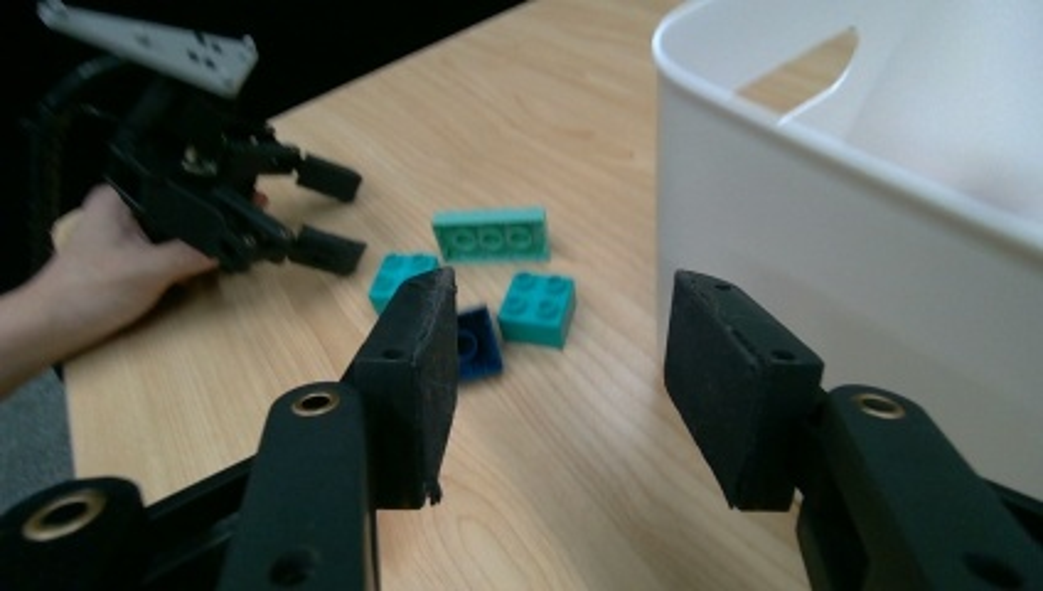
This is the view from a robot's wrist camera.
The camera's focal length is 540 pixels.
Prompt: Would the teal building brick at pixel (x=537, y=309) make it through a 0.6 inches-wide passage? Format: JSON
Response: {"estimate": false}

